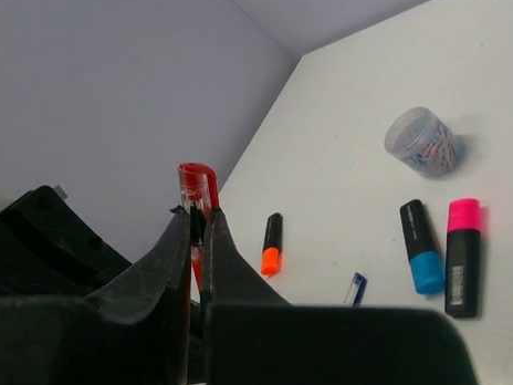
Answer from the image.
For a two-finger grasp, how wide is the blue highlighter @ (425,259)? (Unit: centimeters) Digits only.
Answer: 2.5
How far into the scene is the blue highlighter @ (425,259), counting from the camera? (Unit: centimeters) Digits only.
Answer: 38.0
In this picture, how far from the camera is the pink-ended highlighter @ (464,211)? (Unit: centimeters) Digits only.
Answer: 37.4
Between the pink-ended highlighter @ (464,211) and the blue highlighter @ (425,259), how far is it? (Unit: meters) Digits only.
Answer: 0.054
